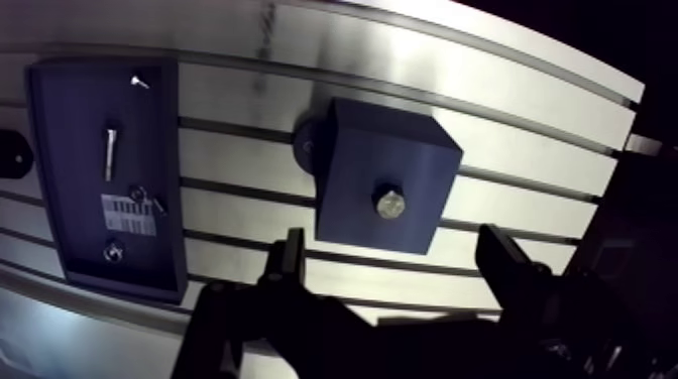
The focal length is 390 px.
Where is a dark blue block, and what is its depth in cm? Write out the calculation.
Location: (393, 151)
Opposite edges: (325, 168), (450, 189)
Size in the image = √((450 - 325)² + (189 - 168)²) = 127 px
Real size ≈ 7.6 cm
Depth = focal length · real size / size in the image = 390 · 7.6 / 127 = 23.3 cm
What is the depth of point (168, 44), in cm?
24.5
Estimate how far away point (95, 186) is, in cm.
28.9
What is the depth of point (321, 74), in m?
0.265
